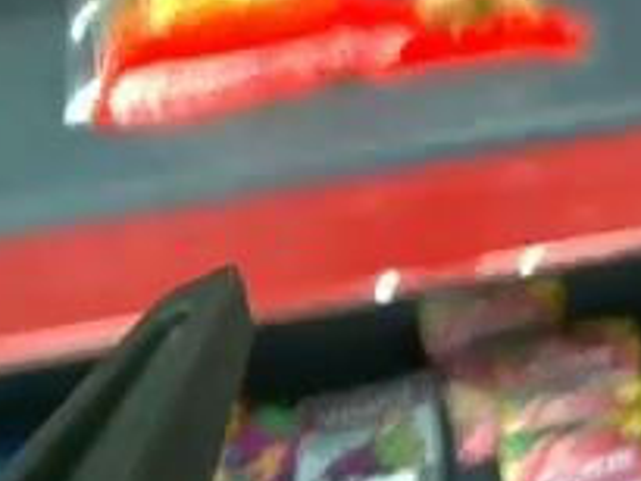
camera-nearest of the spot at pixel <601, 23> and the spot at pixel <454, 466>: The spot at pixel <601, 23>.
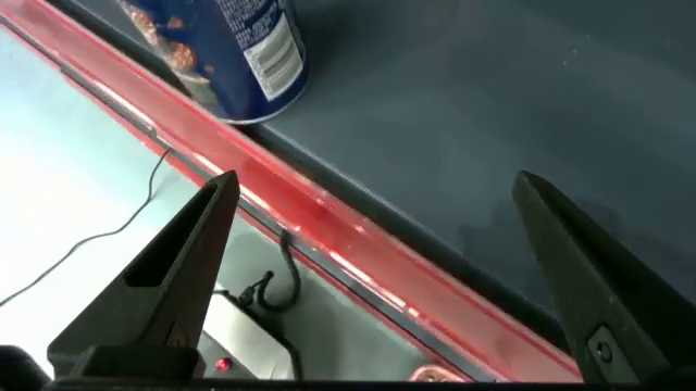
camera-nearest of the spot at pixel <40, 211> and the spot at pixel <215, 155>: The spot at pixel <215, 155>.
